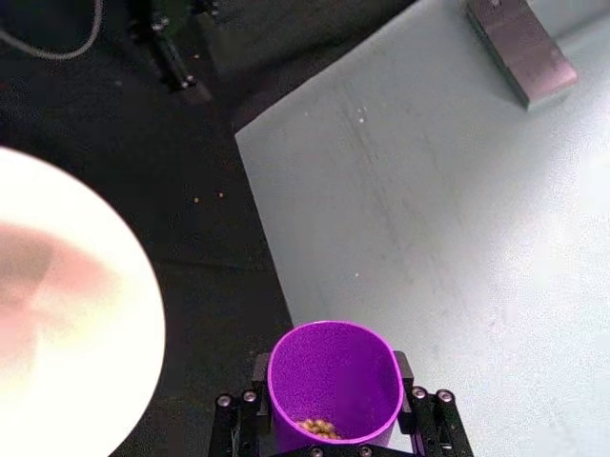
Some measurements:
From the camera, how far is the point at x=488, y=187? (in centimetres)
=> ~72.4 centimetres
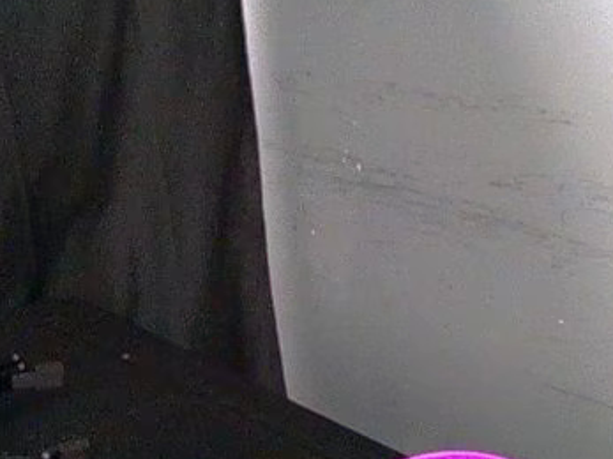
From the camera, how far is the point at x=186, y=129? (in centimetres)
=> ~102.2 centimetres
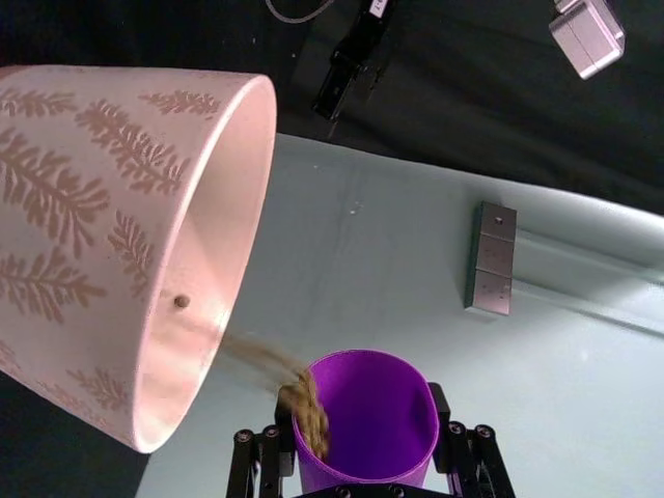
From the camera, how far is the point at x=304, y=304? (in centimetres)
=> ~84.8 centimetres
